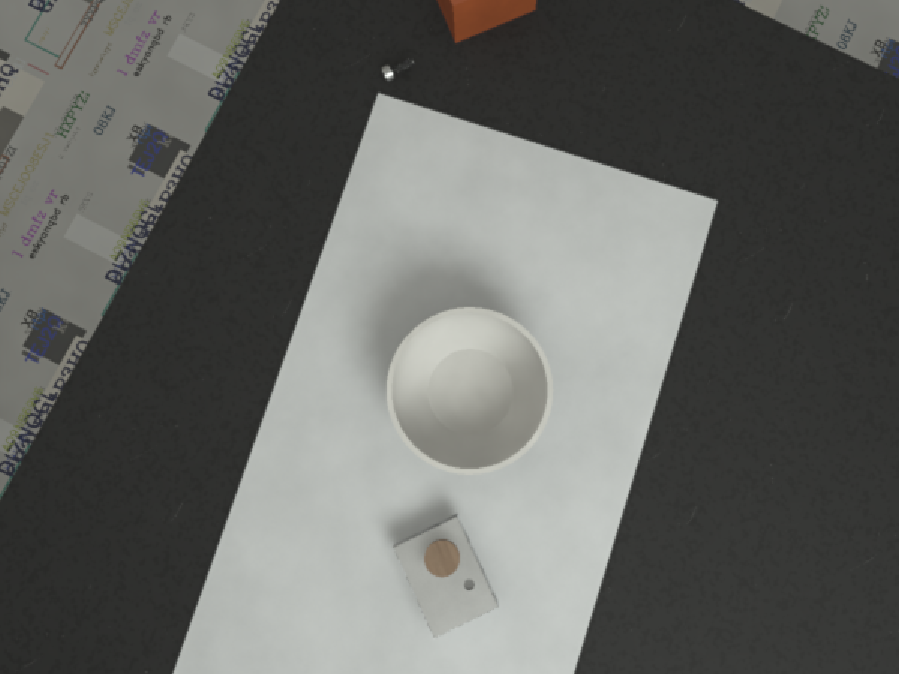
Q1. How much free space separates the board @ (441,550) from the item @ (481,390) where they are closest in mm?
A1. 36 mm

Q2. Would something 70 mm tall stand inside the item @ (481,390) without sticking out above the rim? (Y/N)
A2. N

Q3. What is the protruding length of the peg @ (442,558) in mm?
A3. 6 mm

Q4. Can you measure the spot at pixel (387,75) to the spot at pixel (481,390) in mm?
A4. 251 mm

